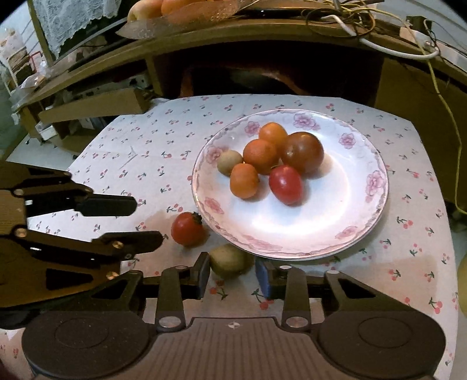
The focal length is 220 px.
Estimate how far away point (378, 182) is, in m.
0.160
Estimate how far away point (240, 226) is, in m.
0.184
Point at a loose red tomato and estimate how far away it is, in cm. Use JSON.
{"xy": [187, 228], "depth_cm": 18.0}
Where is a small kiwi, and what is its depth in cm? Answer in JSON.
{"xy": [229, 162], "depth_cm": 20.4}
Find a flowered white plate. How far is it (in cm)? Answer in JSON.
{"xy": [335, 210], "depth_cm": 17.8}
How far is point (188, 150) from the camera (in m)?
0.273
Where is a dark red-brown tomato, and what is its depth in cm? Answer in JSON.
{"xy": [303, 152], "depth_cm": 18.2}
